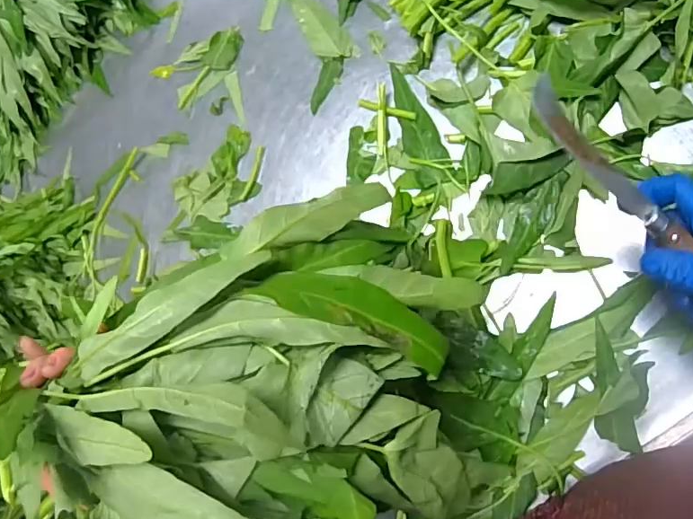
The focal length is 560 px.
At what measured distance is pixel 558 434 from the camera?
1.359 ft

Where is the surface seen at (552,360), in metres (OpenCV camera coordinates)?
(0.173, 0.081, 0.435)

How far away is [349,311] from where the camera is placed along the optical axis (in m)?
0.291

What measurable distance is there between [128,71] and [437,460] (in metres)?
0.599

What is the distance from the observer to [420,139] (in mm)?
505

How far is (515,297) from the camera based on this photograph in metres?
0.459

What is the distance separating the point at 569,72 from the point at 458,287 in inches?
9.97

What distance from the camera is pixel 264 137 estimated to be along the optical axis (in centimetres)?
57.1

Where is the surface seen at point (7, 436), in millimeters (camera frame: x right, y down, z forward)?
(-164, 86, 224)

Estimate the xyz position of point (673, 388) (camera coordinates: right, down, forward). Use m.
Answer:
(0.284, 0.104, 0.408)

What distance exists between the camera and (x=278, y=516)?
265 mm

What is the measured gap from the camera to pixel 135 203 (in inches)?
24.09

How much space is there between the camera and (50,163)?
0.696m

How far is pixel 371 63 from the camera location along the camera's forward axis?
1.755 ft
